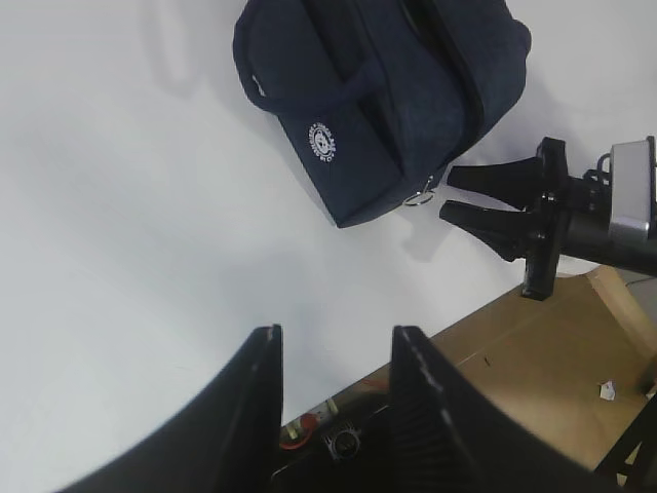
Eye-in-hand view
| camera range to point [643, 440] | 561 mm. |
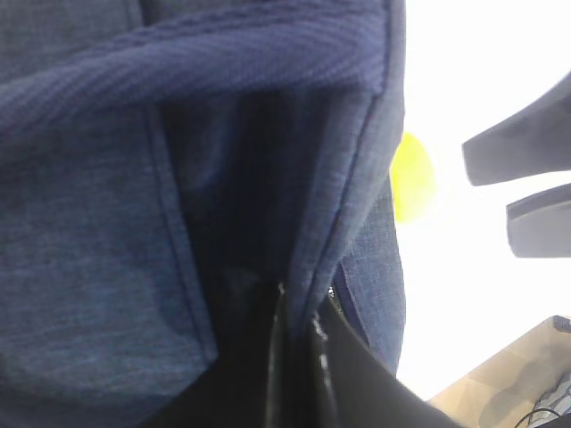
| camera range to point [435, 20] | 340 mm. |
